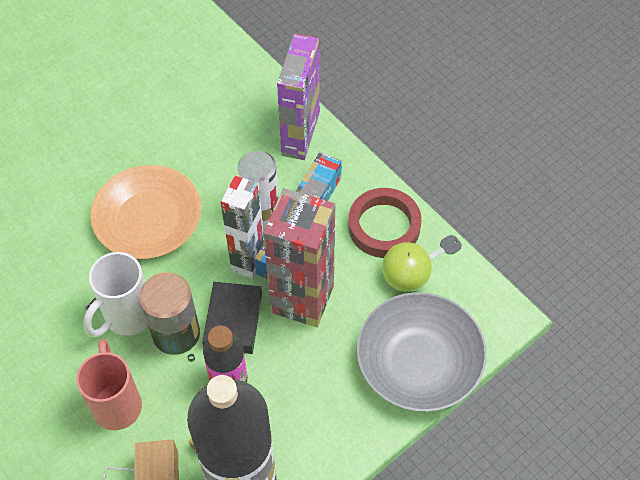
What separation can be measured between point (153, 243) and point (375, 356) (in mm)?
364

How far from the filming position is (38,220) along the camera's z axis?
1515mm

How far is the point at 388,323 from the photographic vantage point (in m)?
1.41

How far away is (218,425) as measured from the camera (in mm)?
1071

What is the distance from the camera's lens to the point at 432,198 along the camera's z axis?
261.3cm

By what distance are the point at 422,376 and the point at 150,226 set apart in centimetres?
45.2

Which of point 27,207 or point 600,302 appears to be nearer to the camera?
point 27,207

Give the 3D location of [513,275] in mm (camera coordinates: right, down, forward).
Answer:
(470, 86, 2500)

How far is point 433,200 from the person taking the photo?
261.0 cm

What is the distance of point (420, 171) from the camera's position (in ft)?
8.71

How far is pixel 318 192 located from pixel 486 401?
103.1 cm

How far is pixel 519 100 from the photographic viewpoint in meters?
2.77

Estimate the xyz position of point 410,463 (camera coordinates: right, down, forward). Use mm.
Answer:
(199, 491, 2263)

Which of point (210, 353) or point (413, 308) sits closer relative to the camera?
point (210, 353)

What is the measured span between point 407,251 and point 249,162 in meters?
0.25

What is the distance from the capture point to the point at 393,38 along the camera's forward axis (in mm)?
2883

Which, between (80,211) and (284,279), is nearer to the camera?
(284,279)
